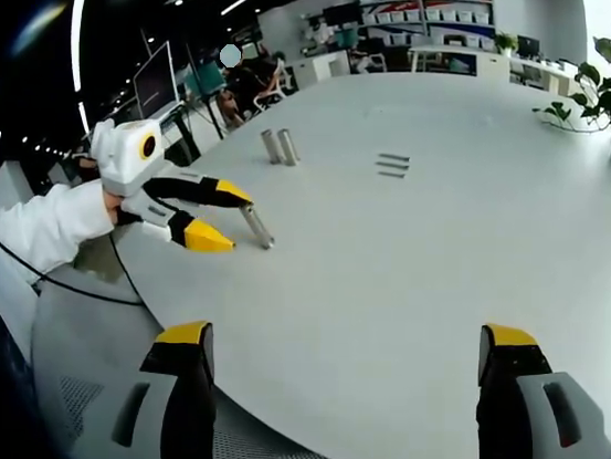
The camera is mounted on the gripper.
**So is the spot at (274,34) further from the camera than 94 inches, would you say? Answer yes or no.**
yes

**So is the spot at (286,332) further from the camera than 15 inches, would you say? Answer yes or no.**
no

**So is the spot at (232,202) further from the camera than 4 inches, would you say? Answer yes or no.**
yes

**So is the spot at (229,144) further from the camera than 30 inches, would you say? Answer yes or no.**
no

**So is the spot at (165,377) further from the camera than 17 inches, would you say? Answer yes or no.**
no

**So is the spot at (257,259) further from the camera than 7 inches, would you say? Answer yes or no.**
yes

